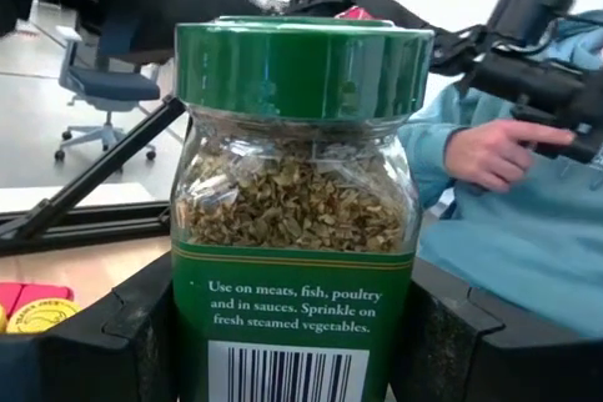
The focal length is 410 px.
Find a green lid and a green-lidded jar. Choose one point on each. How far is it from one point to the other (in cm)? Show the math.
Green lid: pixel (285, 68), depth ≈ 5.9 cm
Green-lidded jar: pixel (302, 88), depth ≈ 6.0 cm
Difference in the image plane ≈ 0.4 cm
Depth difference = 6.0 - 5.9 = 0.1 cm
Distance = √(difference in the image plane² + depth difference²) = √(0.4² + 0.1²) = 0.4 cm
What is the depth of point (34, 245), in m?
0.491
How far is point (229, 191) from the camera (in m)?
0.067
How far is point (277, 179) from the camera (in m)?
0.066
